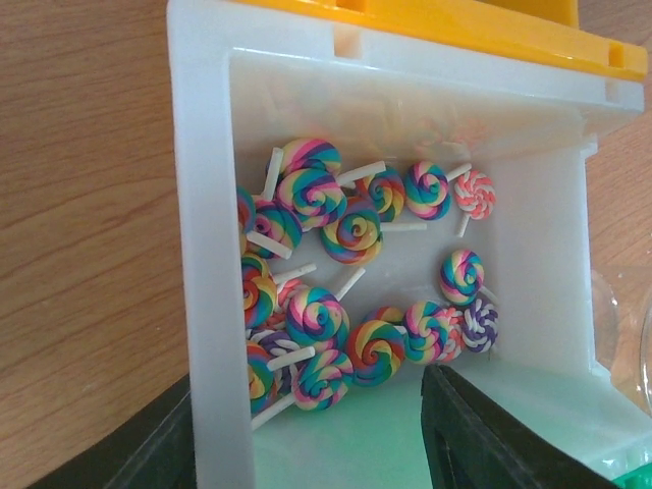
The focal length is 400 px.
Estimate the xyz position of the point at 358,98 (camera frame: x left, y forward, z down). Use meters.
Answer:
(-0.009, 0.104, -0.039)

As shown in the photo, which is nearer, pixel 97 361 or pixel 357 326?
pixel 97 361

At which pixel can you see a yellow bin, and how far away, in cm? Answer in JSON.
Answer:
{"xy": [457, 25], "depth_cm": 9.5}

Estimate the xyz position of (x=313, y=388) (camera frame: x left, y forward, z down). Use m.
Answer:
(0.003, 0.143, 0.051)

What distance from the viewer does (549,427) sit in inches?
5.51

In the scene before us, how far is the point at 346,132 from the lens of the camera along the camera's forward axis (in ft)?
0.434

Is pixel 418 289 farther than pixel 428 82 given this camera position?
Yes

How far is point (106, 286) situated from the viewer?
13.4 centimetres

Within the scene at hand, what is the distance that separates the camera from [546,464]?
5.3 cm

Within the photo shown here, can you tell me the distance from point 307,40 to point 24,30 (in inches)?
4.15

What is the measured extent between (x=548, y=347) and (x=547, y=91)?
118 mm

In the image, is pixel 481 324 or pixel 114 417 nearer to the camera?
pixel 114 417

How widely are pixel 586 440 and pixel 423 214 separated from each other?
100 millimetres

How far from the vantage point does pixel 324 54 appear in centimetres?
8.3

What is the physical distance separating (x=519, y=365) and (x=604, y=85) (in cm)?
12.4

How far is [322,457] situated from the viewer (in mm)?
126

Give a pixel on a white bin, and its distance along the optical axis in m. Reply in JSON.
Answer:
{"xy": [204, 204], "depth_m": 0.073}

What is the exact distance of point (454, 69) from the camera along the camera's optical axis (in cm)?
9.7

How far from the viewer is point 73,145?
13.1cm
